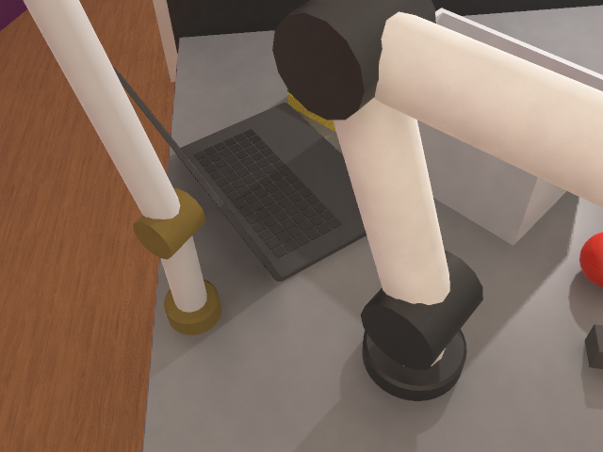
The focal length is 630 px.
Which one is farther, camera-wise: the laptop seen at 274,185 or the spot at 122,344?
The spot at 122,344
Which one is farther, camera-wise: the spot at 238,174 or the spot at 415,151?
The spot at 238,174
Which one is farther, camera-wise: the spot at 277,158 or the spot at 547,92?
The spot at 277,158
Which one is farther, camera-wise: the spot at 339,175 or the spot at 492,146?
The spot at 339,175
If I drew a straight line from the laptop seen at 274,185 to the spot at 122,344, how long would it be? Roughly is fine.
106cm
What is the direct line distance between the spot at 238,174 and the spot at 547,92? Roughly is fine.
62cm
